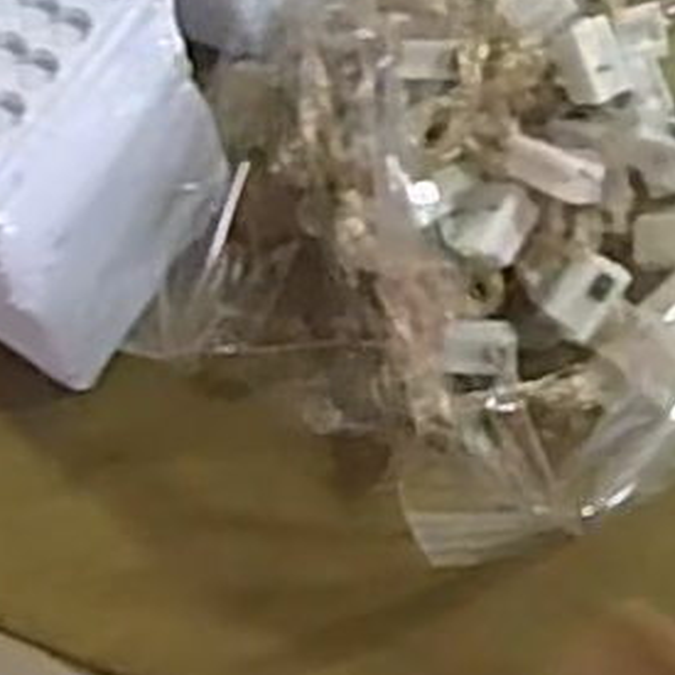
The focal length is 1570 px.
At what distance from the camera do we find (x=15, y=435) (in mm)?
547

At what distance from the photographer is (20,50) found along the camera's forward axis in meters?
0.45

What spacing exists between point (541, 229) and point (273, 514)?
0.13 meters

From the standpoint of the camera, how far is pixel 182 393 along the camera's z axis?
1.759 feet

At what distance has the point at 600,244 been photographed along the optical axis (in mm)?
524

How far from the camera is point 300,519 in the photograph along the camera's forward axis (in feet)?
1.69

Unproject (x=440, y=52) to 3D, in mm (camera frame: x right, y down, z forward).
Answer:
(34, -95, 514)

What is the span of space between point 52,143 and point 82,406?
12.3 cm

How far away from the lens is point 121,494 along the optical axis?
53.0cm

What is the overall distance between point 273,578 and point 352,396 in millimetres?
69

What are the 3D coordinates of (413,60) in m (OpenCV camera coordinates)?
(0.025, -0.092, 0.515)

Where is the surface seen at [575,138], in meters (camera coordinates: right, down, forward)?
(0.081, -0.068, 0.528)

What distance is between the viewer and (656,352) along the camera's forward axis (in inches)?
20.22

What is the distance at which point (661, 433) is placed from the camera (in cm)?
50.9

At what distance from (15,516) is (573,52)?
0.793ft

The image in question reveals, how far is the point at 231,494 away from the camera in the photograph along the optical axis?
522 millimetres

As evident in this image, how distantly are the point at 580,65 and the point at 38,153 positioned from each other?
0.594 ft
